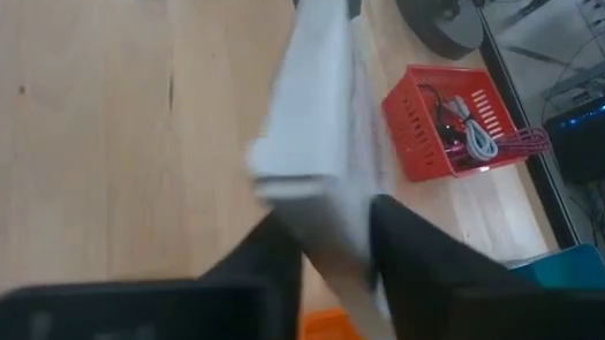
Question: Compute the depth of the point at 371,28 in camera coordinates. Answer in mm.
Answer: 457

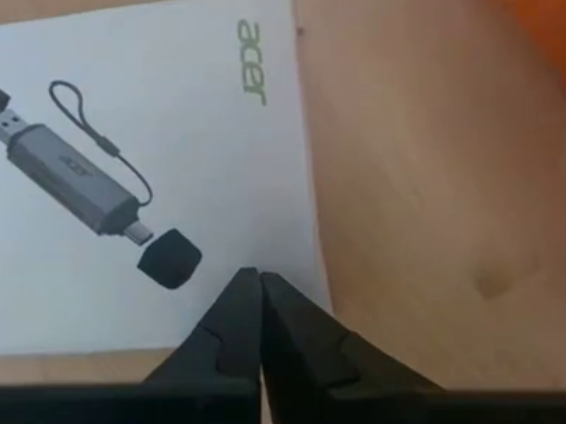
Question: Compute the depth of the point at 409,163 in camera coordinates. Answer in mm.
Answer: 103

